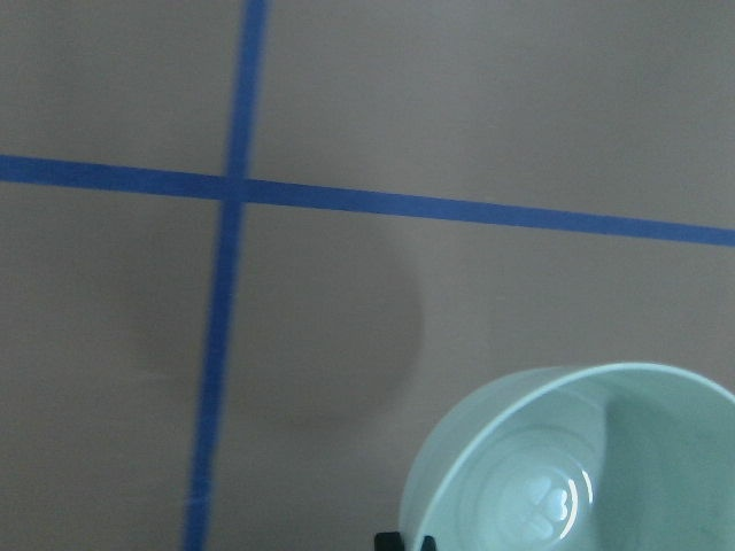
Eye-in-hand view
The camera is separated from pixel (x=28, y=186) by 21 cm.
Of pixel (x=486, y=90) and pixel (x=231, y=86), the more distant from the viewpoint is pixel (x=486, y=90).
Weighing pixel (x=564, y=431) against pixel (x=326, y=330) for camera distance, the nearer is pixel (x=564, y=431).
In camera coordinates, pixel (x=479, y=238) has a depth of 27 cm.
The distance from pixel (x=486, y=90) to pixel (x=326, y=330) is 14 cm.
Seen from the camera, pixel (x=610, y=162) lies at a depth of 29 cm.
